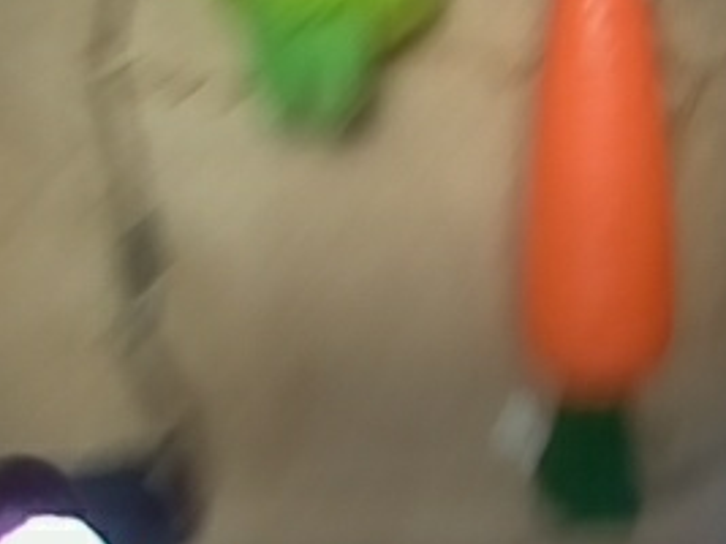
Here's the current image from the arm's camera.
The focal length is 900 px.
Input: If this photo were rotated 180 degrees, which side would the smooth orange tapered toy carrot be on, left or right?
Output: Left.
Input: To slide the smooth orange tapered toy carrot to the horizontal centre of the photo, which way should it move, right or left?
Output: Left.
